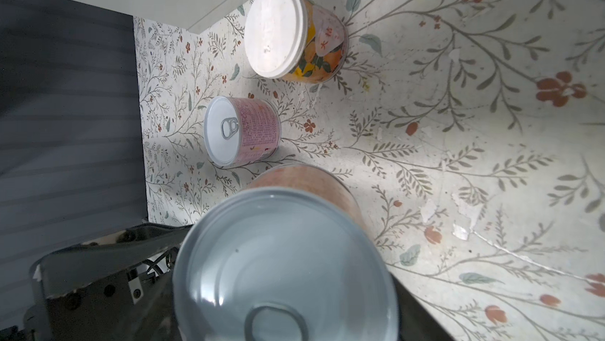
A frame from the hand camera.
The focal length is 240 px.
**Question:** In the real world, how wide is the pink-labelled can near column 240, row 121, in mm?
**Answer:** approximately 95 mm

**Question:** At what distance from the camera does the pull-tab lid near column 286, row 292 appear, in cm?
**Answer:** approximately 7.8 cm

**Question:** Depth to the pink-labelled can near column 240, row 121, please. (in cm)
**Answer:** approximately 25.3 cm

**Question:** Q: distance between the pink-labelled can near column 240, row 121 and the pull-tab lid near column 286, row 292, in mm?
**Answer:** approximately 192 mm

